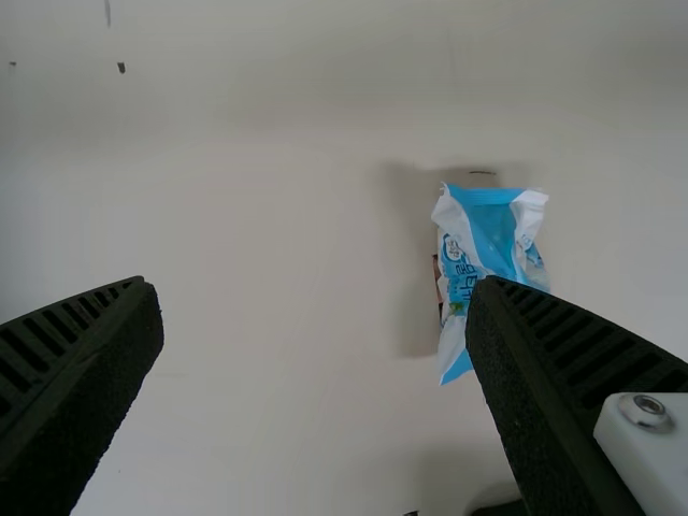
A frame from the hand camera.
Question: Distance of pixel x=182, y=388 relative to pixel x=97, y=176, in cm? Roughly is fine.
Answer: Straight line: 14 cm.

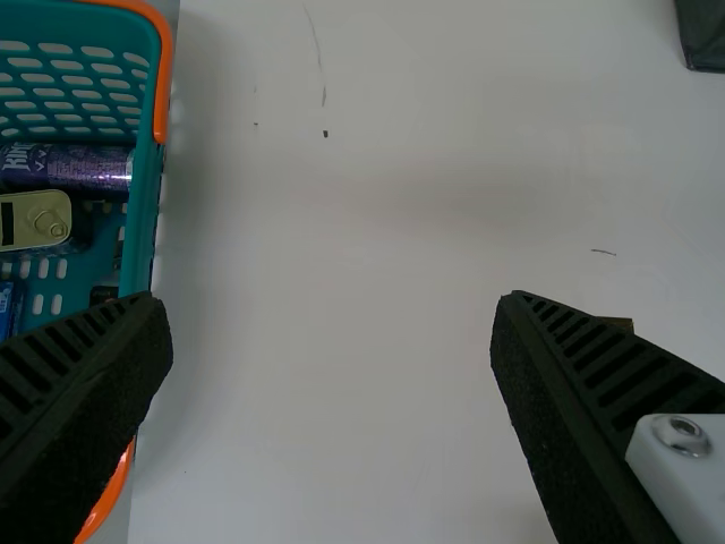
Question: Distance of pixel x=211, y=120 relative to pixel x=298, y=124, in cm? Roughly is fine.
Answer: Straight line: 7 cm.

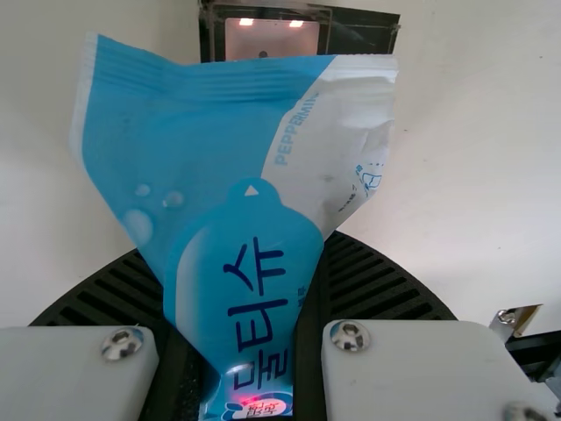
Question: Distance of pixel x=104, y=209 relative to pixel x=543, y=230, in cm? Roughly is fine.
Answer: Straight line: 24 cm.

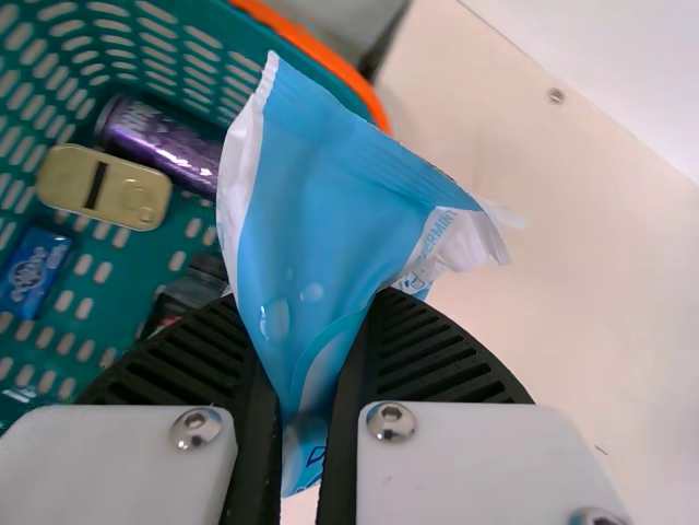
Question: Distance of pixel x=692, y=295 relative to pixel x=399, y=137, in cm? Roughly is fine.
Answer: Straight line: 40 cm.

